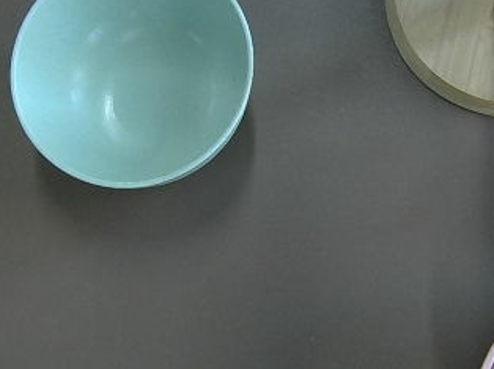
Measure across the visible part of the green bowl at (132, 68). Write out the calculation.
Actual size ≈ 13.3 cm
Edge pixels: (11, 69), (252, 69)
Size in the image = 252 − 11 = 241 px
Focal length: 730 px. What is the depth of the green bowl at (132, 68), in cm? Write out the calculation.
Depth = focal length × actual size / size in the image = 730 × 13.3 / 241 = 40.3 cm
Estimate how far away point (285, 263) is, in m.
0.43
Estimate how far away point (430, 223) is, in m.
0.42
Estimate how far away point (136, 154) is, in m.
0.43
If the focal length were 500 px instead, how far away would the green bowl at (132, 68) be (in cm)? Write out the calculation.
Depth = focal length × actual size / size in the image = 500 × 13.3 / 241 = 27.6 cm
